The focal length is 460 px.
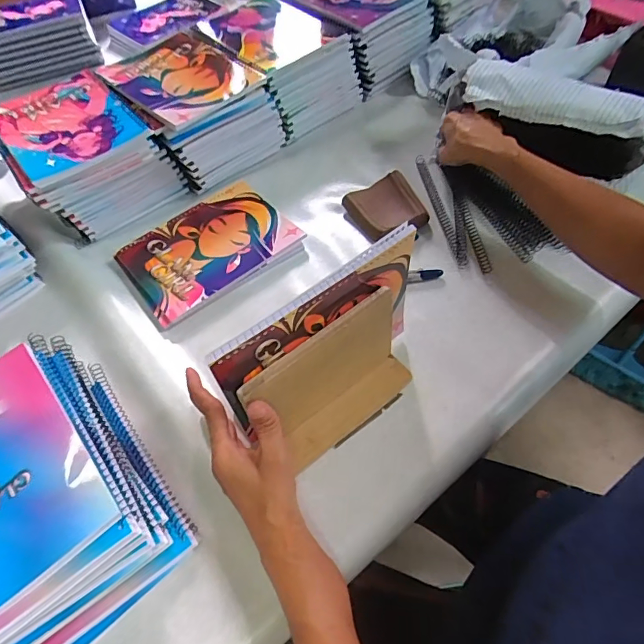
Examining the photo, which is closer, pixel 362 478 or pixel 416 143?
pixel 362 478

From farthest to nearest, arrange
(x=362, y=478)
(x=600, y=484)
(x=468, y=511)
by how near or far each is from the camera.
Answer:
(x=600, y=484), (x=468, y=511), (x=362, y=478)

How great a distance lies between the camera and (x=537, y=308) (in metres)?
0.519

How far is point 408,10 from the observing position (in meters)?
0.734

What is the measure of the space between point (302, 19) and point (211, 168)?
0.984ft

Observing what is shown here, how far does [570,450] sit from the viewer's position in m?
1.265

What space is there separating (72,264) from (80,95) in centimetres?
23.1

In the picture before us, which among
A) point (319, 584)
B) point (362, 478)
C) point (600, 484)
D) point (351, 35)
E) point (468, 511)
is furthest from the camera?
point (600, 484)

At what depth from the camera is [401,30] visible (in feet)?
2.441

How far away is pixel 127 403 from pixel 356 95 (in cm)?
60.1

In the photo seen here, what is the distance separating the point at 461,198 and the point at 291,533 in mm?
484

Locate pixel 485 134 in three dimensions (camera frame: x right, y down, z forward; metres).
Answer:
(0.190, -0.217, 0.544)

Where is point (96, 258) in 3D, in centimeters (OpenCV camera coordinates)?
(-29.9, -8.3, 61.3)

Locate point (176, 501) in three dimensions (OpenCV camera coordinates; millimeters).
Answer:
(-130, 161, 404)

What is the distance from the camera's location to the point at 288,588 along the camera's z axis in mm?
326

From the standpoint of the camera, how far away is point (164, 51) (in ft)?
2.252

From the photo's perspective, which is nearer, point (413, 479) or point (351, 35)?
point (413, 479)

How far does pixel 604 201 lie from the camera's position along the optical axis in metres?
0.454

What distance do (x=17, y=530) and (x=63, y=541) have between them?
0.038m

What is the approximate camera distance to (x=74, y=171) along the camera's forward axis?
0.545 meters

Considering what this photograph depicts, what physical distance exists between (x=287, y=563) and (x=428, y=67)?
2.473ft

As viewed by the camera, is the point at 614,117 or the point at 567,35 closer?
the point at 614,117

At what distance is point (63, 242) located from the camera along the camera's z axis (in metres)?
0.624
